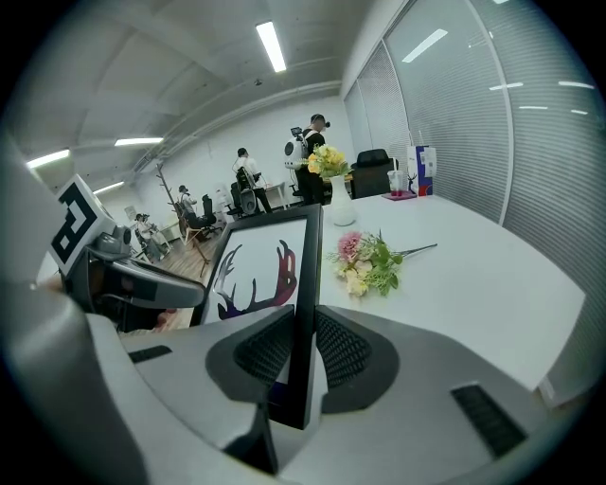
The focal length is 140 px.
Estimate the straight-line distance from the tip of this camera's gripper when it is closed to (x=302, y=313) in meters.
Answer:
0.011

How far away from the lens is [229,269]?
0.152m

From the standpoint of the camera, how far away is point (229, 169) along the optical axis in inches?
140.64

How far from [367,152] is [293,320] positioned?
1785mm

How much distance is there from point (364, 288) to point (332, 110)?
170.42 inches

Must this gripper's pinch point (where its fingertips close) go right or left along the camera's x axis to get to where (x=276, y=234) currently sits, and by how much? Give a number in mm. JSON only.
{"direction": "left", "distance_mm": 25}

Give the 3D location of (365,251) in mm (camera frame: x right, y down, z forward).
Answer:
(126, 31, 295)

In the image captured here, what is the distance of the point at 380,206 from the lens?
689 millimetres

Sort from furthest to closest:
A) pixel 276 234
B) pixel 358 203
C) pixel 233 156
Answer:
pixel 233 156, pixel 358 203, pixel 276 234

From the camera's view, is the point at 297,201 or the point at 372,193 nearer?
the point at 372,193

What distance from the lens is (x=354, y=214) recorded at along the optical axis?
578 mm

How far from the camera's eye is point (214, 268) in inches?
6.20

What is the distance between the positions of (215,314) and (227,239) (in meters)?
0.096

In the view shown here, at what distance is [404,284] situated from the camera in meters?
0.271

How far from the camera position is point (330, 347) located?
0.271 feet

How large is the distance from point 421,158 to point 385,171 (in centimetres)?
86.6

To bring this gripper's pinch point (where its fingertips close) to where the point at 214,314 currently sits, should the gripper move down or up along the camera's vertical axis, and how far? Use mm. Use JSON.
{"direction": "down", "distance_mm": 31}

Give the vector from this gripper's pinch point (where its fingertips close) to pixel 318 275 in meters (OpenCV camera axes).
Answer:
(0.018, -0.019, 0.017)

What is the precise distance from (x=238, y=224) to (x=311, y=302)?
0.145 metres

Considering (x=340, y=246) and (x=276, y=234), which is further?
(x=340, y=246)

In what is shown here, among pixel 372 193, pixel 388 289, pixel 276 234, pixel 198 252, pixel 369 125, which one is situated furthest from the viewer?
pixel 198 252

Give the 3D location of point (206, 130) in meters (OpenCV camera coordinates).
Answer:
(-2.691, -2.894, 2.856)

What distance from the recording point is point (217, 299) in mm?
137

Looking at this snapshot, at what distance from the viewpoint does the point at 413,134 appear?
1102 mm

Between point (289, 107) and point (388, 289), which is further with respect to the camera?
point (289, 107)

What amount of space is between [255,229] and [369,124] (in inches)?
115.34

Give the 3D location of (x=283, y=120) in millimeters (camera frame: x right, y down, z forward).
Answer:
(-593, -3015, 3078)
